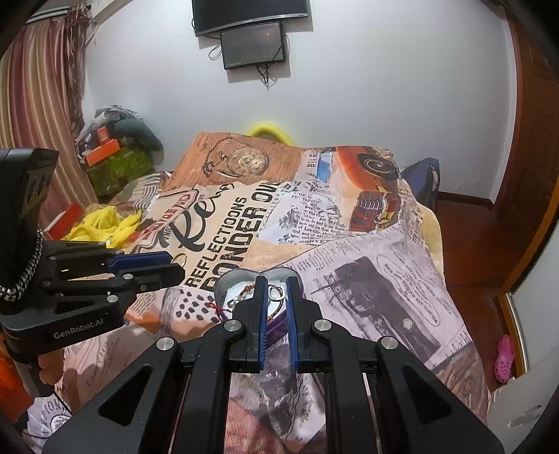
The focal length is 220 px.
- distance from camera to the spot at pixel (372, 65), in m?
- approximately 0.932 meters
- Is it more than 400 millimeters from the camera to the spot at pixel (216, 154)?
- yes
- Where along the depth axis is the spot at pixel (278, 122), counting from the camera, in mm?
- approximately 1314 millimeters
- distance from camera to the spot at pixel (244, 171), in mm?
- approximately 619 millimeters
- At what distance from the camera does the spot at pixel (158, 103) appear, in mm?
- approximately 1305 millimeters
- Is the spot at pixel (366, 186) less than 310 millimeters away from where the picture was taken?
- no
